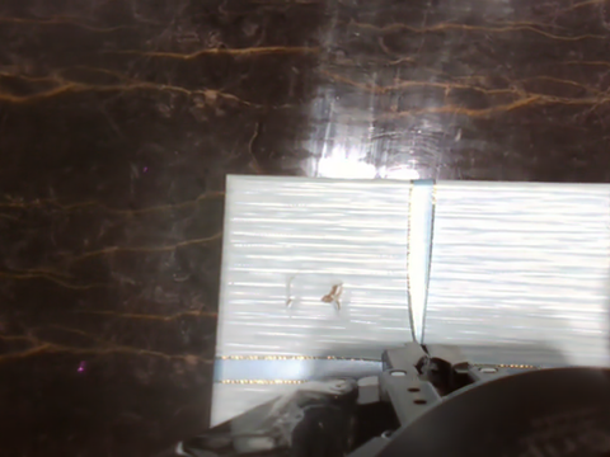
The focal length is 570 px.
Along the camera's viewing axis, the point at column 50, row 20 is 340 mm out.
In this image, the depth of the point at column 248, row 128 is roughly 321 mm.
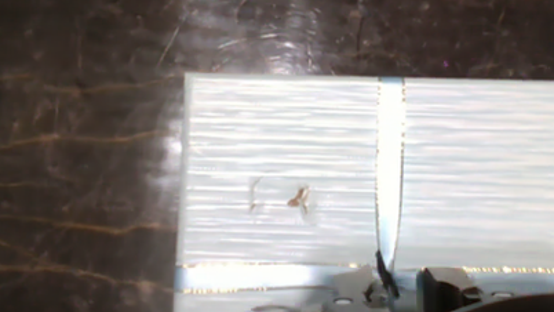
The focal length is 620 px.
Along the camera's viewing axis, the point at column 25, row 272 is 263 mm out.
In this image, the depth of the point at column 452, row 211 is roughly 228 mm.
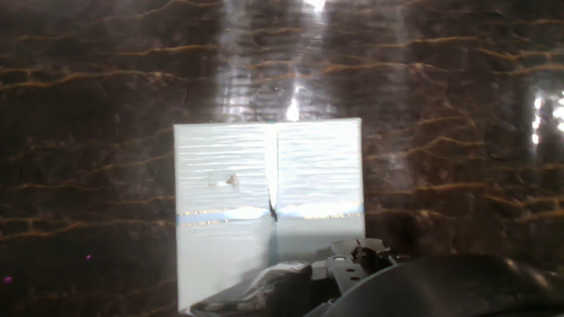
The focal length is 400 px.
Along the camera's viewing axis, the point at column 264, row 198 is 373 mm out.
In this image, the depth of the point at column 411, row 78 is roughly 396 mm.
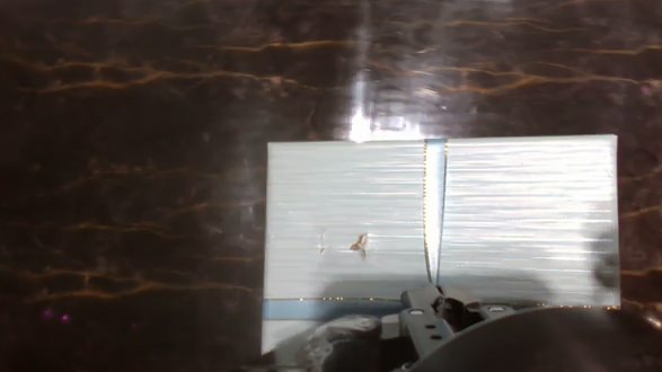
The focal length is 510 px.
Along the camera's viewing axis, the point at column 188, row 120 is 363 mm out.
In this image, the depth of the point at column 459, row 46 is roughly 350 mm.
